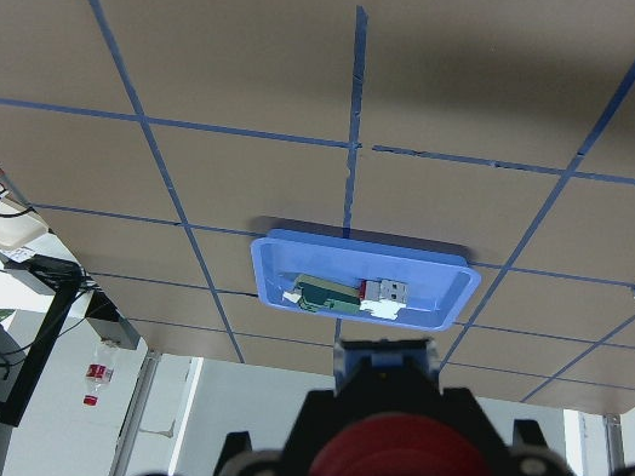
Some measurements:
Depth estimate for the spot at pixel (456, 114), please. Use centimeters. 55.2 cm
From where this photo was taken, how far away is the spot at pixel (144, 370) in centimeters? 151.7 cm
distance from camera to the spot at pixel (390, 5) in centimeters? 45.4 cm
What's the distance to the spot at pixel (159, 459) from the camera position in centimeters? 221.2 cm
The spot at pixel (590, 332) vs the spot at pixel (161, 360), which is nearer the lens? The spot at pixel (590, 332)
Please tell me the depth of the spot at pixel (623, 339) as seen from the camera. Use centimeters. 98.0 cm
